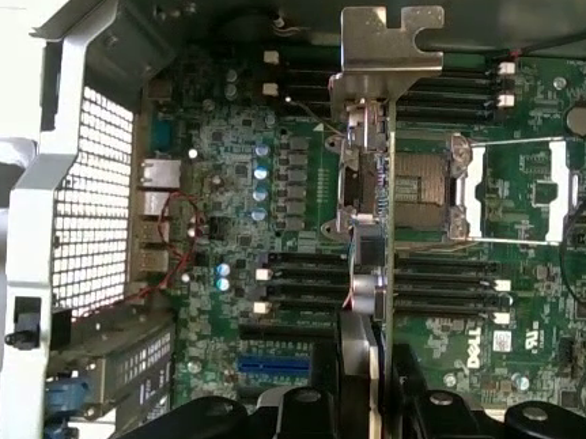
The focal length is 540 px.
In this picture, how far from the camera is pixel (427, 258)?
around 33.6 centimetres
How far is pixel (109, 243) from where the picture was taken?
around 28.7 centimetres
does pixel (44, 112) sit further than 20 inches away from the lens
no
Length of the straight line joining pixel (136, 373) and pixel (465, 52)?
around 27.3 centimetres
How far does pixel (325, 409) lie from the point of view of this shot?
around 10.7 centimetres
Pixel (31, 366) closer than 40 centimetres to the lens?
yes
